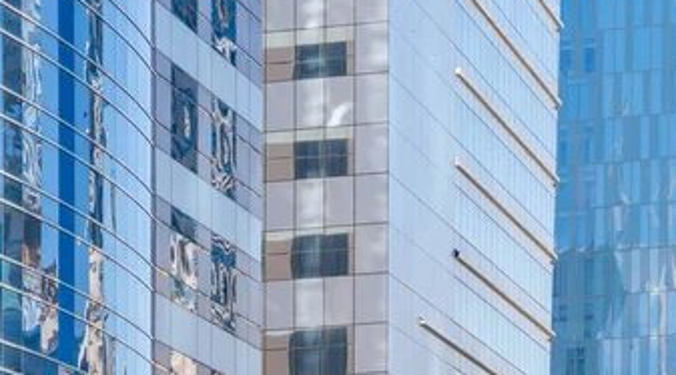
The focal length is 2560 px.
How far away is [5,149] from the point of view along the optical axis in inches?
2633

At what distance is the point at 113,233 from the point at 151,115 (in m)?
7.02

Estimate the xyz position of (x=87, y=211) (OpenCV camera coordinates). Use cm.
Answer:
(-694, 67, 7133)

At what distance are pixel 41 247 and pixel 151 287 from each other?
32.9 ft

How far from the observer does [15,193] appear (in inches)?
2646

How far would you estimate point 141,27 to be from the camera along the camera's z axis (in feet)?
251

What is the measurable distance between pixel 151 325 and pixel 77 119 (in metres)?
8.99

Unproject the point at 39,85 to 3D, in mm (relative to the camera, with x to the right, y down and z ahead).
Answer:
(-7976, -2733, 68860)

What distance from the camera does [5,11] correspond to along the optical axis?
67.1m

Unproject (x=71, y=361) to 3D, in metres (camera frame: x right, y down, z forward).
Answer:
(-7.18, 4.70, 69.48)

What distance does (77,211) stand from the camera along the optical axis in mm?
70715

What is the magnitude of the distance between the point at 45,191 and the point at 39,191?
0.39m

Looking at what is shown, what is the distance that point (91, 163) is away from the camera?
72.0m

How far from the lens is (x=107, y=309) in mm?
72386

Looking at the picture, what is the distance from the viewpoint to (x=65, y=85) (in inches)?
2774

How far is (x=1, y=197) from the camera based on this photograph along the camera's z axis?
66.4 metres

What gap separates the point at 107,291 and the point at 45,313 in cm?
452

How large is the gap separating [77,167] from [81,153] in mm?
504
